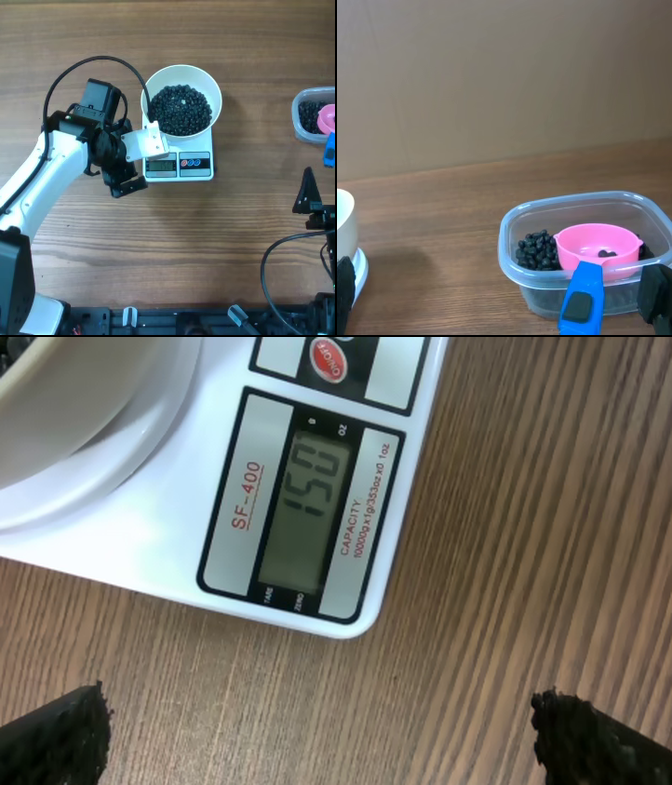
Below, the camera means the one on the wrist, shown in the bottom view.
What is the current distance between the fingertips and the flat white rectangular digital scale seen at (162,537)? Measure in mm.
Approximately 86 mm

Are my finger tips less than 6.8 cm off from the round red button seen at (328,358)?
No

